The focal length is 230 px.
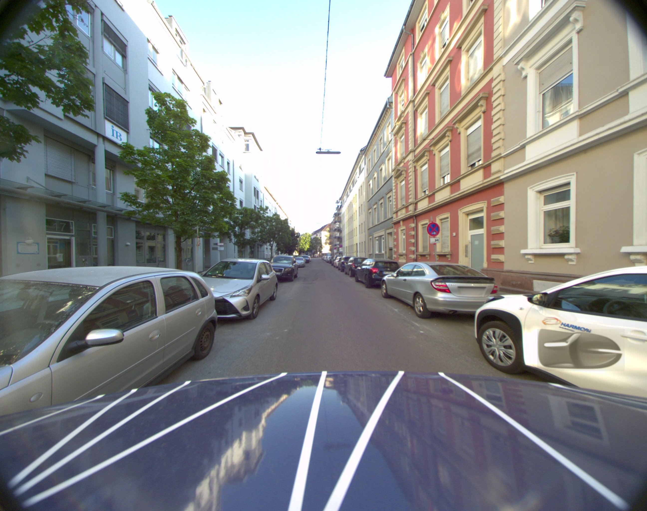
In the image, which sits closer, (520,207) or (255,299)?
(255,299)

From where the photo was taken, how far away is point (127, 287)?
2.61 metres

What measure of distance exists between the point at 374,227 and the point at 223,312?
23525 millimetres

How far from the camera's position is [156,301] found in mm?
2715

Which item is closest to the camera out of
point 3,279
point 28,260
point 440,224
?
point 3,279

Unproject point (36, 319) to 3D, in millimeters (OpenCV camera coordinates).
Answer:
(-2395, 510, 1886)

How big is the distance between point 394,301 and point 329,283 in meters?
5.48

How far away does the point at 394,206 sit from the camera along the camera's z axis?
747 inches

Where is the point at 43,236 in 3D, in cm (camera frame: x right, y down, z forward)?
(-1021, -77, 825)

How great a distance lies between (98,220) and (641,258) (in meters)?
16.9

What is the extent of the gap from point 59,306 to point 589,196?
386 inches

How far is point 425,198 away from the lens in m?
13.8

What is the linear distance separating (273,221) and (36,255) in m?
23.7

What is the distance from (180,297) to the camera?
312 centimetres

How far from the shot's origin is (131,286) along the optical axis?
2739mm

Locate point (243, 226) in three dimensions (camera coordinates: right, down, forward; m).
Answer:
(-5.96, -2.34, 16.71)

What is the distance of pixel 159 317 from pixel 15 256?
9465 mm

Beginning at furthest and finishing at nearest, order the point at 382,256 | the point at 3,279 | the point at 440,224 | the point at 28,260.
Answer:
the point at 382,256, the point at 440,224, the point at 28,260, the point at 3,279

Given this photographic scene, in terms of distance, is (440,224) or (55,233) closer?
(55,233)

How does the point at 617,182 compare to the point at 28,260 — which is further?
the point at 28,260

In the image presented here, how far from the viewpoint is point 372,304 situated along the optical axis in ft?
25.5

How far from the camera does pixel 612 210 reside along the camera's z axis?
17.1 feet

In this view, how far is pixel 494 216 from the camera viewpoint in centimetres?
861
